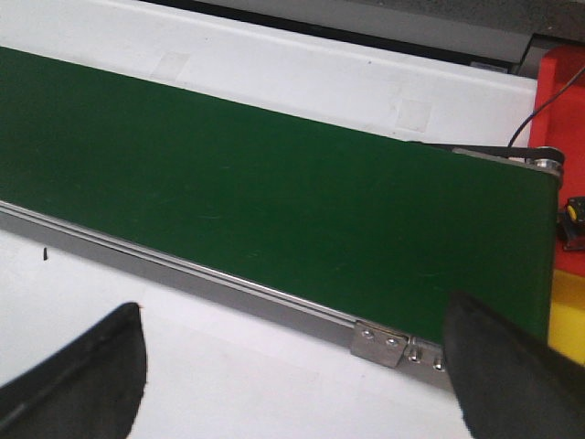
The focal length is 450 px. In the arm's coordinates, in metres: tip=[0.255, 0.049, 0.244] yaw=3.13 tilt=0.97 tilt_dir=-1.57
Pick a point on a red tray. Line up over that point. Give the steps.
Red tray: pixel (559, 125)
Where the gripper would land: (309, 437)
Gap right in the image ≈ 0.250 m
Gap up in the image ≈ 0.275 m
Image right, in the arm's axes = (cos(yaw), sin(yaw)) = (cos(3.13), sin(3.13)) = (-1.000, 0.012)
Image up, in the arm's axes = (-sin(yaw), cos(yaw)) = (-0.012, -1.000)
Move = gap right × image right + gap up × image up = 0.250 × (-1.000, 0.012) + 0.275 × (-0.012, -1.000) = (-0.253, -0.272) m
Goal = tip + move = (0.255, 0.049) + (-0.253, -0.272) = (0.002, -0.223) m
Distance to move = √((-0.253)² + (-0.272)²) = 0.371 m
Already lined up (within 0.02 m)? 0.371 ≥ 0.02, so no
